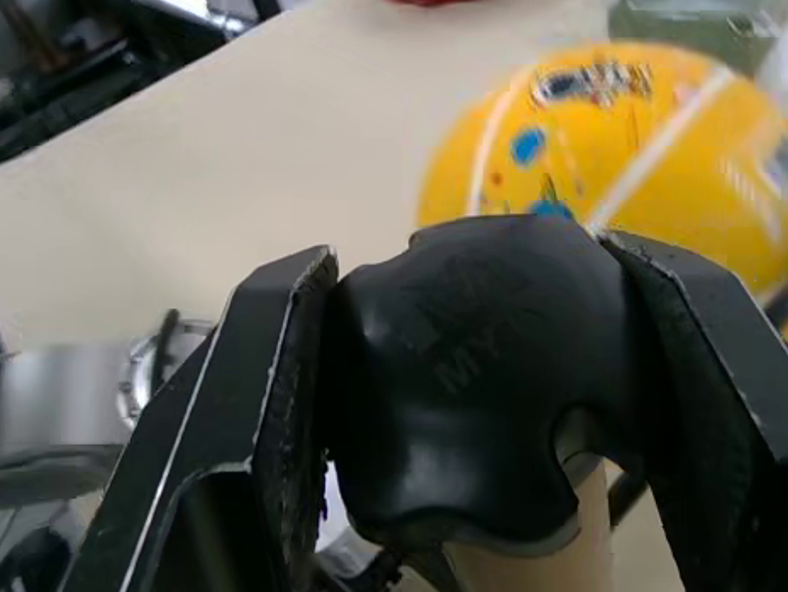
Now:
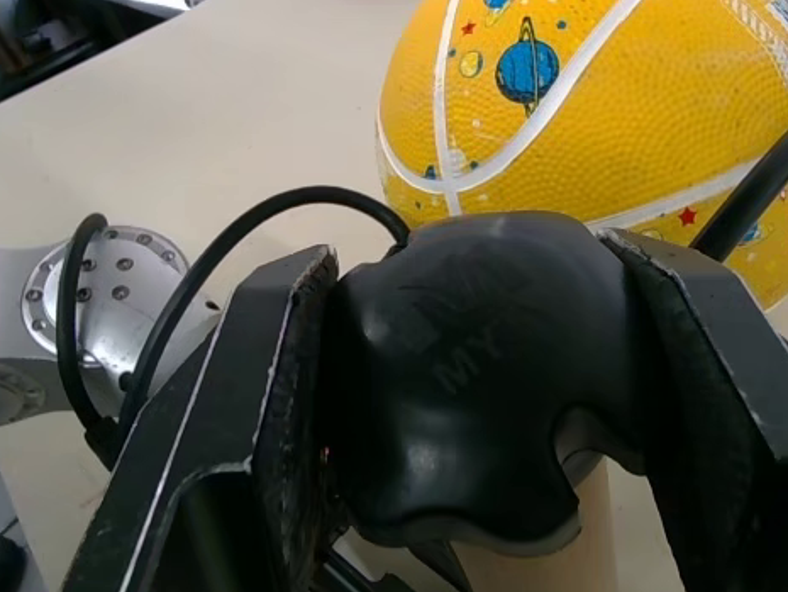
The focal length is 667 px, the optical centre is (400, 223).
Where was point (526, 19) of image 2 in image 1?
[548, 178]
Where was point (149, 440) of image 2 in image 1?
on the gripper
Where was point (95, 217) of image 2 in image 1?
[172, 314]
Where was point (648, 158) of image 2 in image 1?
hidden
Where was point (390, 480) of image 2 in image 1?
on the gripper
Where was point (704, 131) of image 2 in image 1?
hidden
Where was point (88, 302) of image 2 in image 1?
hidden
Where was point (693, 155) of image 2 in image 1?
hidden
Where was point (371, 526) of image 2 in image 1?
on the gripper
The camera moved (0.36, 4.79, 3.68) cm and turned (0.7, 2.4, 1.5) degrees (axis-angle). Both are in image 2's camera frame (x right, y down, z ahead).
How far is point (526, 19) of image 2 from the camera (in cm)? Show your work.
Match in image 1: (548, 178)
Lens distortion: small
Corrected for the turn = (548, 178) rotated by (-0.7, -2.4, -1.5) degrees = (518, 183)
Shift in y = 183 - 19 = 164 px
Pixels from centre = 183 - 223 = -40 px
Depth = (focal length * move down - pixels from centre * move ahead) / shift = (667 * 4.79 - (-40) * 3.68) / 164 = (3194.93 - (-147.2)) / 164 = 3342.13 / 164 = 20.4 cm
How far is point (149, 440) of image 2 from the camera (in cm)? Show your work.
Match in image 1: it moves with the camera, so can't triangulate
Depth by eye ~ 6.1 cm
